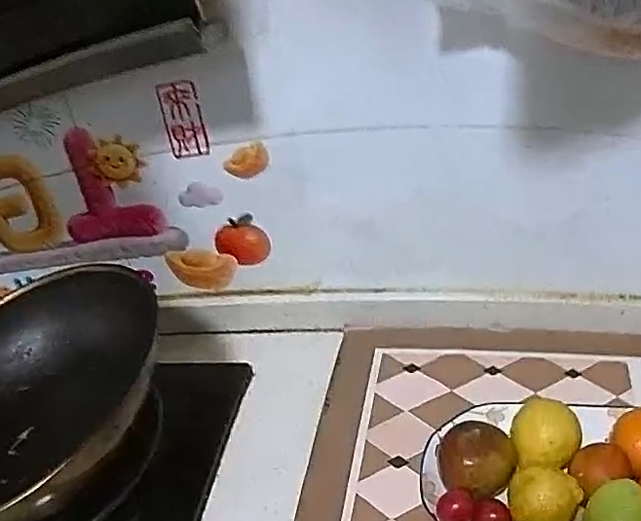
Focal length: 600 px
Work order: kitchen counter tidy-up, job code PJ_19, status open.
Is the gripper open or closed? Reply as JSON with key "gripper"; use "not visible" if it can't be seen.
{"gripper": "not visible"}

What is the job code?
The job code is PJ_19.

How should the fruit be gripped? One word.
Gently

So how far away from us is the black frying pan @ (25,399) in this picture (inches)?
22.0 inches or so.

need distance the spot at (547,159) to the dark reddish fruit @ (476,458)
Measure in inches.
Roughly 10.7 inches in a straight line.

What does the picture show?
A kitchen counter with a dark pan on a black stovetop, a plate of assorted fruit on a patterned mat, and colourful stickers on the white wall.

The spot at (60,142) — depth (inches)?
That's 23.3 inches.

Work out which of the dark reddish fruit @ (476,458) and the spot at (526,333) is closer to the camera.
That would be the dark reddish fruit @ (476,458).

